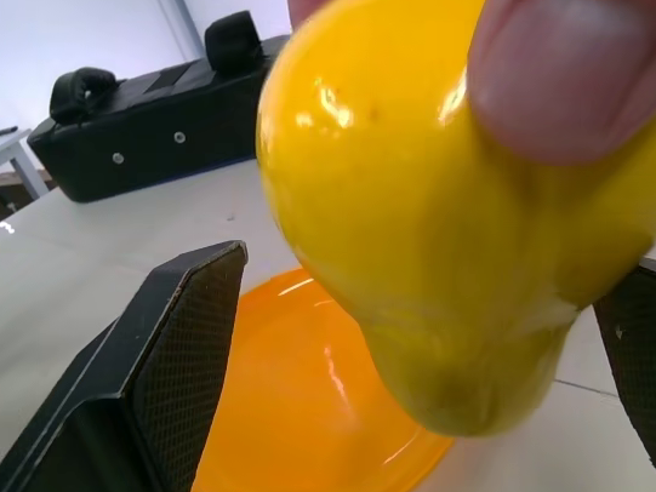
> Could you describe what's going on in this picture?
A person's fingers are holding a shiny yellow object, shaped like a pear or a pepper, close to the camera and between the dark gripper jaws. Behind it, a glossy orange dish sits on a pale tabletop. Farther back there is a long black case or padded block with strap-like loops on top.
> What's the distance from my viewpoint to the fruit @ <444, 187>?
5.7 centimetres
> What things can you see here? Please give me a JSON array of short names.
["shiny yellow fruit-shaped object", "human fingers", "orange dish", "black case-like object with loops", "dark gripper jaws", "pale tabletop"]
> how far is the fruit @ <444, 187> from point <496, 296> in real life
1.8 centimetres
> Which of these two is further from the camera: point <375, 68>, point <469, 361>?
point <469, 361>
